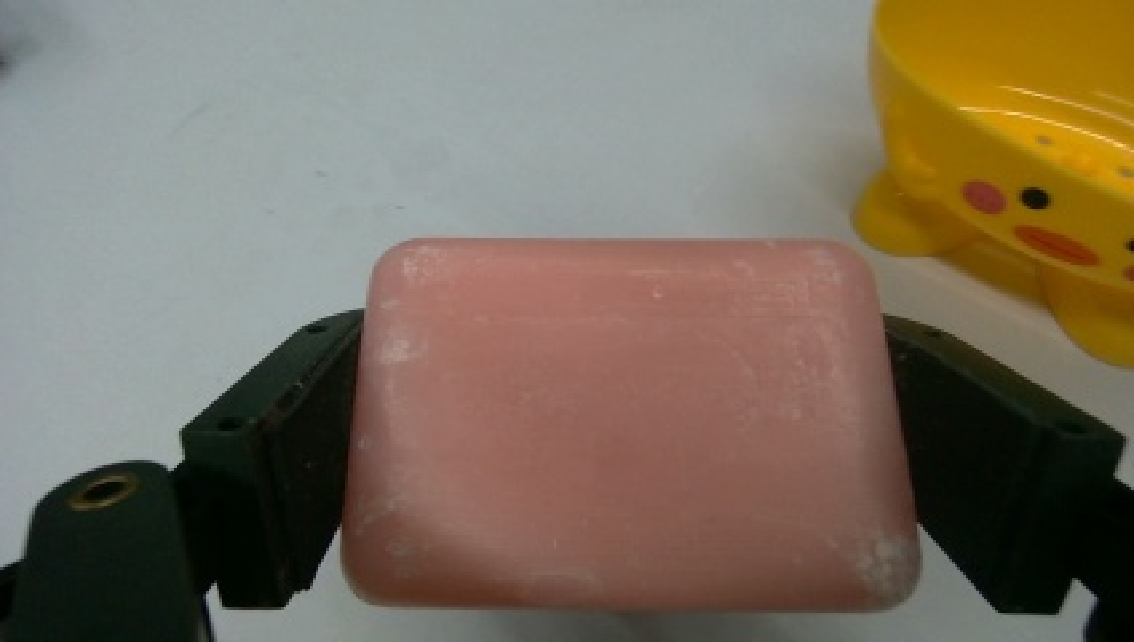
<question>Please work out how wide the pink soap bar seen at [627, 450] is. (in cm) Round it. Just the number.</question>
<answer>5</answer>
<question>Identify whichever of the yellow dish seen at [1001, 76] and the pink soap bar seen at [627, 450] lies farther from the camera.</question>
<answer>yellow dish</answer>
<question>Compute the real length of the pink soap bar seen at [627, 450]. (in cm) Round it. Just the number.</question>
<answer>7</answer>
